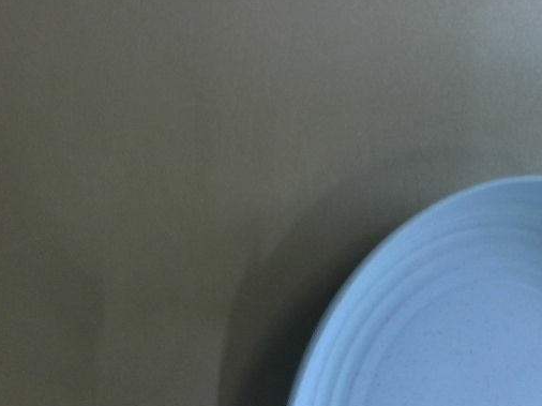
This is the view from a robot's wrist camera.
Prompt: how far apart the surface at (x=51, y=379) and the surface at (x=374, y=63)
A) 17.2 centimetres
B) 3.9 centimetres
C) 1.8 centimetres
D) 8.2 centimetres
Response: A

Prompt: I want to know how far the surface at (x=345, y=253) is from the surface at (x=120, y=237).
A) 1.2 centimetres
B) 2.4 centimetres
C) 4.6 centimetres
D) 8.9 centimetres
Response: D

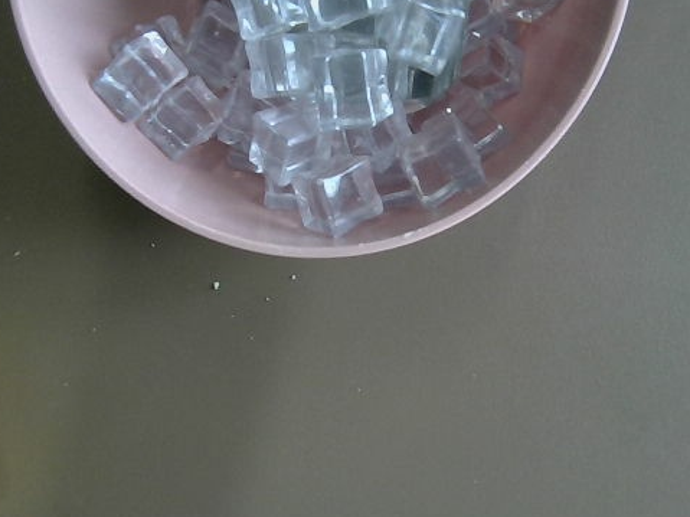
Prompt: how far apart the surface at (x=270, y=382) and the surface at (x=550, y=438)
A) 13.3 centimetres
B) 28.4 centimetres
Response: A

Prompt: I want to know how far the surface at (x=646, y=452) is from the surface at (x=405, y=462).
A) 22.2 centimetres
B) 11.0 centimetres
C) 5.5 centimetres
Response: B

